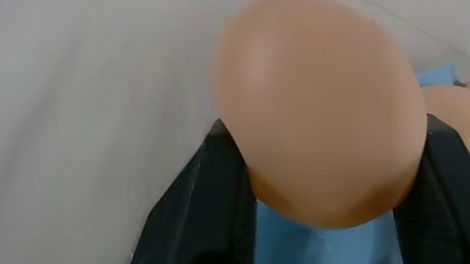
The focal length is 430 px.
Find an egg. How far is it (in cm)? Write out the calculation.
Location: (320, 103)
Endpoints: (236, 144), (410, 68)
Span in pixels = √((410 − 236)² + (144 − 68)²) = 190 px
Real span ≈ 3.3 cm
Depth = focal length × real span ÷ span in pixels = 430 × 3.3 ÷ 190 = 7.5 cm
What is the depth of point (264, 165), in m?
0.070
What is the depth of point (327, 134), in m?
0.067
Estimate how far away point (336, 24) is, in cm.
7.6
